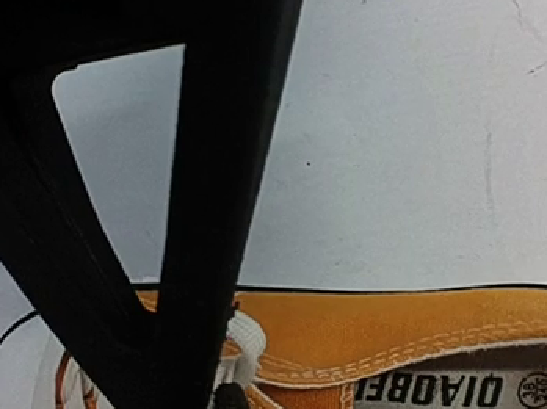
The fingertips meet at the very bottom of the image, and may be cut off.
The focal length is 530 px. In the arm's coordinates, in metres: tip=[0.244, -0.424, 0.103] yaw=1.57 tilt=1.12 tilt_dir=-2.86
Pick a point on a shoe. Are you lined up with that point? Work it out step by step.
Shoe: pixel (470, 394)
Spot straight below the gripper: (220, 399)
Error right in the image ≈ 0.041 m
Error up in the image ≈ 0.000 m
Image right, in the arm's axes = (cos(yaw), sin(yaw)) = (cos(1.57), sin(1.57)) = (0.001, 1.000)
Image up, in the arm's axes = (-sin(yaw), cos(yaw)) = (-1.000, 0.001)
Move = error right × image right + error up × image up = 0.041 × (0.001, 1.000) + 0.000 × (-1.000, 0.001) = (0.000, 0.041) m
Goal = tip + move = (0.244, -0.424) + (0.000, 0.041) = (0.244, -0.383) m
Distance to move = √(0.000² + 0.041²) = 0.041 m
Lined up (within 0.02 m)? 0.041 ≥ 0.02, so no
